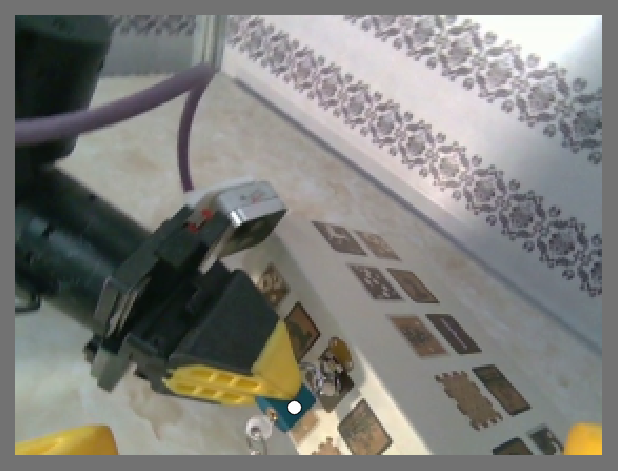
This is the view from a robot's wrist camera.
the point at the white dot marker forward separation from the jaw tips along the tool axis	117 millimetres
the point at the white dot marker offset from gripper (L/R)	24 millimetres to the left
